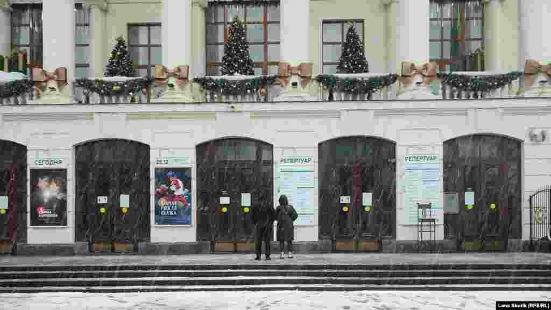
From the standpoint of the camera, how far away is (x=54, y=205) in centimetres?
2742

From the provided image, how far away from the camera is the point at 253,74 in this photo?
95.7 feet

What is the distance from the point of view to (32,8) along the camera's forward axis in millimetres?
30344

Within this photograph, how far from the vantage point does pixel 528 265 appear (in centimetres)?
2162

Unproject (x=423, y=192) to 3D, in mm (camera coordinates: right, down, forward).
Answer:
(4737, 1195, 26969)

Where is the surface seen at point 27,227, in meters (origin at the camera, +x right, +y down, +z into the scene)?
(-8.07, 2.36, 27.47)

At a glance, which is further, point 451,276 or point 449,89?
point 449,89

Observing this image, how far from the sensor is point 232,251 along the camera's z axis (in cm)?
2739

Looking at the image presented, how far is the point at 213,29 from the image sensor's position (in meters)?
30.2

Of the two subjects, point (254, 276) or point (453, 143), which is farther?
point (453, 143)

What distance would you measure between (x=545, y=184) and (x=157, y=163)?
1242 cm

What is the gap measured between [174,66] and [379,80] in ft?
21.9

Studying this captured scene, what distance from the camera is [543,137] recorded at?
26.7m

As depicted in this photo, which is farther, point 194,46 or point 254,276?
point 194,46

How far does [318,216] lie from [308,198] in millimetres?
685

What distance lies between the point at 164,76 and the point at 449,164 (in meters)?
9.68

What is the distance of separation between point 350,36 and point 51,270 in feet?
40.1

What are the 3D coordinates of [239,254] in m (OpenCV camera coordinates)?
(-1.14, 3.14, 26.52)

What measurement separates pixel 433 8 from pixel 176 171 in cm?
1080

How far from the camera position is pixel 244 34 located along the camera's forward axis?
2834 cm

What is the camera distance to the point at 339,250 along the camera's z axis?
89.3 ft
